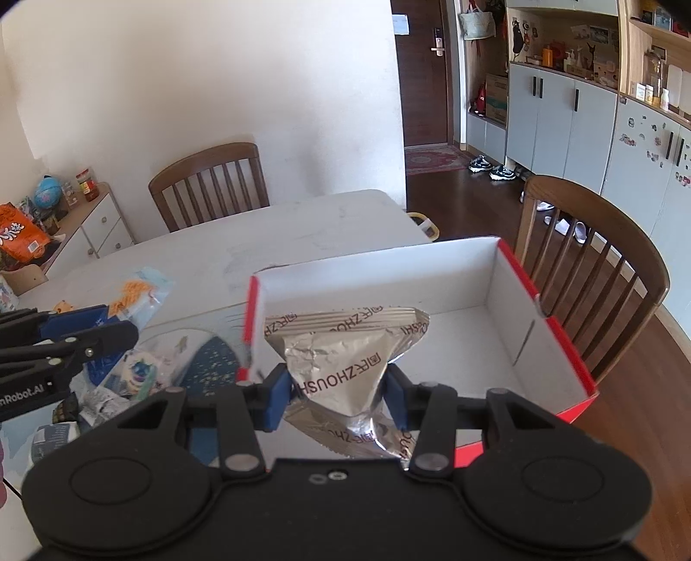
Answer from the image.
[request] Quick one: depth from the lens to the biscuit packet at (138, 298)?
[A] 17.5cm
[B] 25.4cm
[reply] A
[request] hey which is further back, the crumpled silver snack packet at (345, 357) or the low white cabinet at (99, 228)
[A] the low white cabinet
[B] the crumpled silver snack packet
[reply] A
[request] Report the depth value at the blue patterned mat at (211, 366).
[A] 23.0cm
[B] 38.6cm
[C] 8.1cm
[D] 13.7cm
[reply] B
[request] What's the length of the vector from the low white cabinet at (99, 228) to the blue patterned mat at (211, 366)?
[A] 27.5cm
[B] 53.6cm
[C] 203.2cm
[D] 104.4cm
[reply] D
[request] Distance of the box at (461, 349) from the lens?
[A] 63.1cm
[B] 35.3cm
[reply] B
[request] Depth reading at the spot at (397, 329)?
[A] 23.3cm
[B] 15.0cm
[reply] B
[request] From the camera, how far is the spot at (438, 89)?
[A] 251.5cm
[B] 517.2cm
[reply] A
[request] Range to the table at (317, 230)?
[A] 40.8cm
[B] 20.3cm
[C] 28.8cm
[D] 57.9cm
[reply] D
